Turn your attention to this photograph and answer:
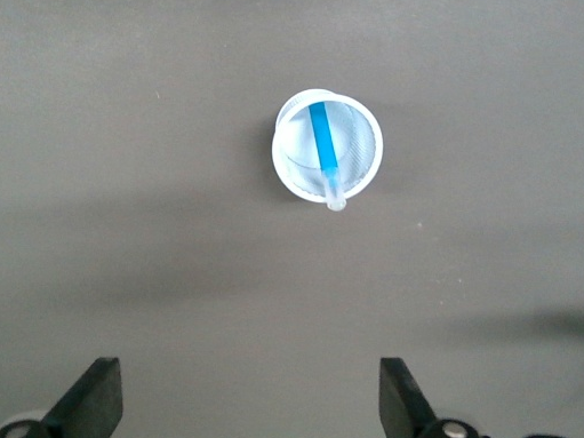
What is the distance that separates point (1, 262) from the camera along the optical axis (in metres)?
0.497

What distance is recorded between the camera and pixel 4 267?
49.9 centimetres

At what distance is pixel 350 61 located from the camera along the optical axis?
0.439m

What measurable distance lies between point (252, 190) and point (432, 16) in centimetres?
24.7

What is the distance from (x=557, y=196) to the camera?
0.491 m

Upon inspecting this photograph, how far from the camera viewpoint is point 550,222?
501 mm

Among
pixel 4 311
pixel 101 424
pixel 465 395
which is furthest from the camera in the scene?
pixel 465 395

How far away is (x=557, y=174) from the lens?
0.483 meters

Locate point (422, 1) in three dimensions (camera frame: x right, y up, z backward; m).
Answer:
(0.124, 0.207, -0.424)

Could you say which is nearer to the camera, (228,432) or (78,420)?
(78,420)

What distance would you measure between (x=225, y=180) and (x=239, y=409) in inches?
12.12

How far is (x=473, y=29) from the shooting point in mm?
433

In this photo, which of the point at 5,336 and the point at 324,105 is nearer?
the point at 324,105

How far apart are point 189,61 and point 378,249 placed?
286 millimetres

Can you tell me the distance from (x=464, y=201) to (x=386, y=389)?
391 mm

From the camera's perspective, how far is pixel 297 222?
492mm

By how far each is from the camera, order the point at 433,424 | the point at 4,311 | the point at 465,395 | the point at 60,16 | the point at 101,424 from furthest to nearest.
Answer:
the point at 465,395 > the point at 4,311 > the point at 60,16 > the point at 101,424 > the point at 433,424

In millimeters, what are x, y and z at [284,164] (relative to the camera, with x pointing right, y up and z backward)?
(-8, 50, -408)

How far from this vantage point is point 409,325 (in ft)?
1.768

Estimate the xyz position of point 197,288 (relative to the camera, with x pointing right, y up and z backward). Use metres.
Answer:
(-0.112, -0.082, -0.515)

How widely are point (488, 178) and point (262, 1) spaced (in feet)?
0.973

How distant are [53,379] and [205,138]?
0.373 meters

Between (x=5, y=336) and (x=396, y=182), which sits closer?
(x=396, y=182)
